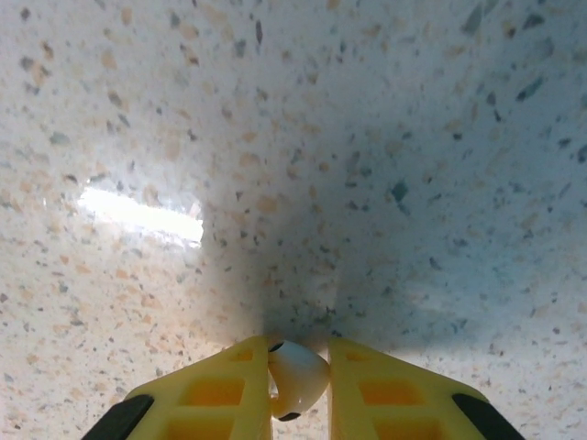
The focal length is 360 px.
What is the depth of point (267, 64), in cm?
6.2
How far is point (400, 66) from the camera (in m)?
0.06
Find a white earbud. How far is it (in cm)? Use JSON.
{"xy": [295, 378], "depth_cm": 8.3}
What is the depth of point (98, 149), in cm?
7.0
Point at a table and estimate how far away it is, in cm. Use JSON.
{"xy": [275, 137], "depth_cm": 6.8}
